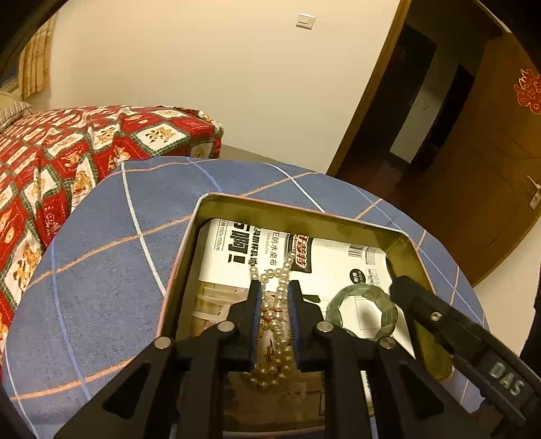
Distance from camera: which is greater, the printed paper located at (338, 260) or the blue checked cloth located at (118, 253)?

The printed paper is farther.

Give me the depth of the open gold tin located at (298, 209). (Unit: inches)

The depth is 6.3 inches.

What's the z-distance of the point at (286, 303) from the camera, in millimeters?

148 millimeters or so.

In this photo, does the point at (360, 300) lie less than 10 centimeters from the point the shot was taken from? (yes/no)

No.

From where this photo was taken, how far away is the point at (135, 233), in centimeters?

Close to 14.6 centimeters.

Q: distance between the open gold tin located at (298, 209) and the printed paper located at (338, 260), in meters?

They're about 0.067 meters apart.

